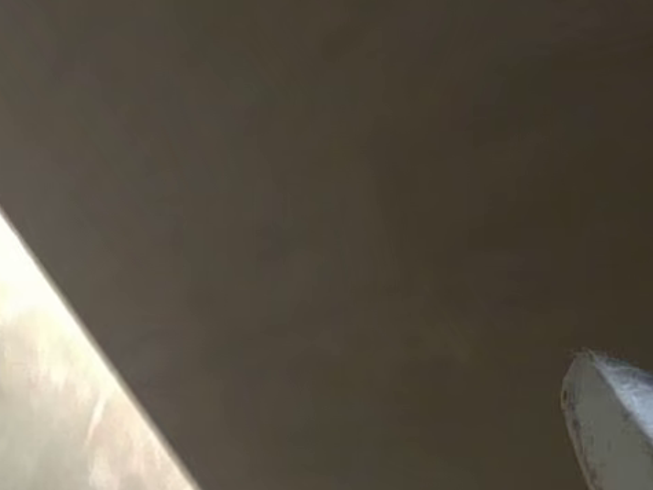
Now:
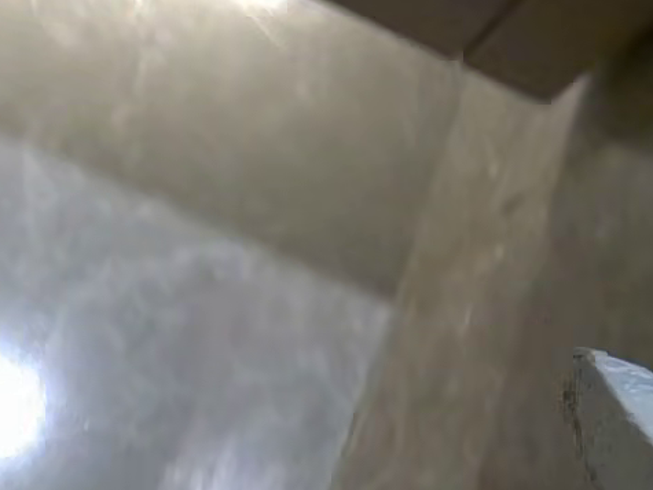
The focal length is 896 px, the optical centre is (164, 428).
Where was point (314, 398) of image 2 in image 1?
out of view
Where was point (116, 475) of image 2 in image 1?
out of view
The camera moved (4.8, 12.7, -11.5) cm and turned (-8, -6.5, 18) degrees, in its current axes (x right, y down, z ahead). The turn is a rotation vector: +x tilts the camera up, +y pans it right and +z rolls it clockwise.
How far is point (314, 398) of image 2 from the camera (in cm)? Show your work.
Match in image 1: out of view, so can't triangulate
Depth by eye ≈ 68.4 cm
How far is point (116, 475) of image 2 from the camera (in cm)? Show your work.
Match in image 1: out of view, so can't triangulate
Depth by eye ≈ 64.5 cm
